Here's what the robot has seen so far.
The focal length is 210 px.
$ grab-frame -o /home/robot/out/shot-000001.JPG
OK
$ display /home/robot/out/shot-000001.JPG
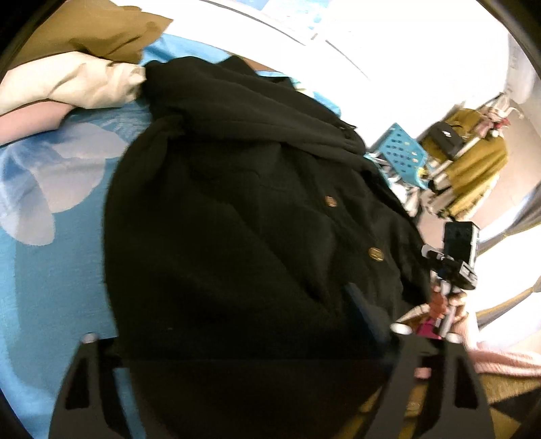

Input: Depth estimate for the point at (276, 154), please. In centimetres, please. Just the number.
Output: 18.9
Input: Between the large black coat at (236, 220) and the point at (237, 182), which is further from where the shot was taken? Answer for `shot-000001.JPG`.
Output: point at (237, 182)
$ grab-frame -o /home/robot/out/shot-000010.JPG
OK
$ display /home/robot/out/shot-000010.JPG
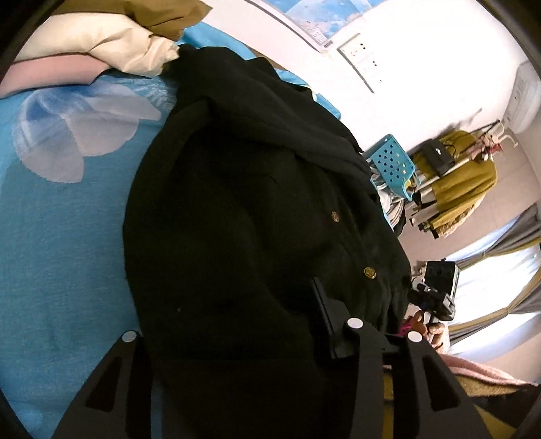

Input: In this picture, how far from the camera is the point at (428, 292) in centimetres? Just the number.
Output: 23.8
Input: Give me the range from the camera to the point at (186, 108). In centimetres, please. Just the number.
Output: 12.5
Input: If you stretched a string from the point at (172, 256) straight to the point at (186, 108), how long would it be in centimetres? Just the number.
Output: 10.7
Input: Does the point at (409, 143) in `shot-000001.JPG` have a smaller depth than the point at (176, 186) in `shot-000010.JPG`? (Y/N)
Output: N
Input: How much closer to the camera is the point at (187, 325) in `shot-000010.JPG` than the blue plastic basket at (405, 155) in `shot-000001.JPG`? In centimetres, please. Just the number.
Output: 64.5
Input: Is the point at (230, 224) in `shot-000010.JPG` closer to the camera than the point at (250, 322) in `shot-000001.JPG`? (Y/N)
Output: N
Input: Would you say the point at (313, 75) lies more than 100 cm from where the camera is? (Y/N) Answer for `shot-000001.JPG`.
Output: N
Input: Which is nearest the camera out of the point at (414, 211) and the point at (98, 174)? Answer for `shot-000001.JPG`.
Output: point at (98, 174)
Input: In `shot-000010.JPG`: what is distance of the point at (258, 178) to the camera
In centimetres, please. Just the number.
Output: 14.8
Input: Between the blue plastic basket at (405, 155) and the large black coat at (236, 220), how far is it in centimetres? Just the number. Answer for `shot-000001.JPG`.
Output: 90.7
